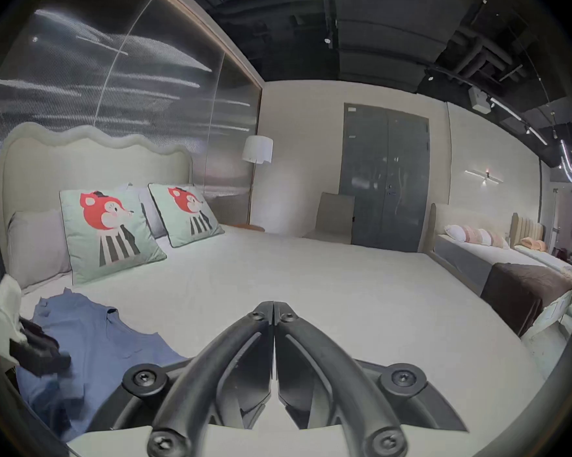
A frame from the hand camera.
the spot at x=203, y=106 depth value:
1.49 m.
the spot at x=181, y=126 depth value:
1.29 m.
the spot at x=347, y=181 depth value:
2.64 m.
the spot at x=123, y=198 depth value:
0.59 m.
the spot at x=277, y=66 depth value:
2.52 m.
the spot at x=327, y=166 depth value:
2.65 m.
